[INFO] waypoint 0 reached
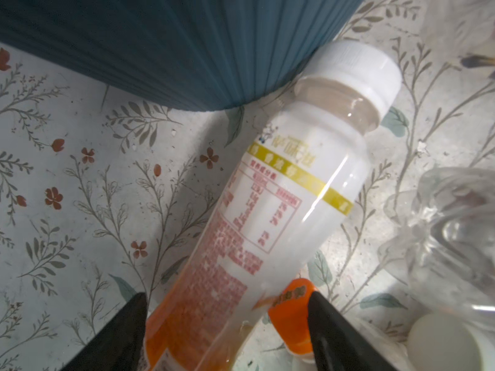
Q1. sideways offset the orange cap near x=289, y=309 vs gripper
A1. Right 3.3 centimetres.

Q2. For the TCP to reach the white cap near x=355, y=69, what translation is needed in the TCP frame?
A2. Right 5.2 centimetres, up 8.9 centimetres, forward 2.9 centimetres.

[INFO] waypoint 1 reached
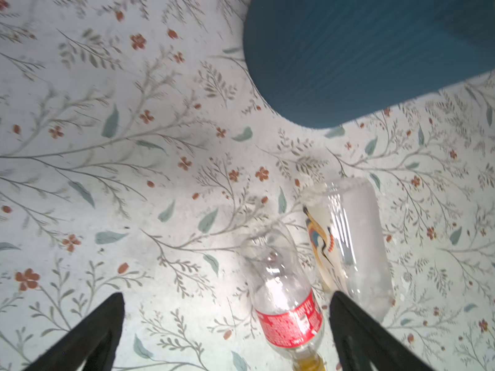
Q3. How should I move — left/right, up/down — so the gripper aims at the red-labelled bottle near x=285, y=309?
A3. Right 5.5 centimetres, down 8.9 centimetres.

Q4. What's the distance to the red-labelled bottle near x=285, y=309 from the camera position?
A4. ~18.7 centimetres.

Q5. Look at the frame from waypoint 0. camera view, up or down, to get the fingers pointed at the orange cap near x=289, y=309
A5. Down.

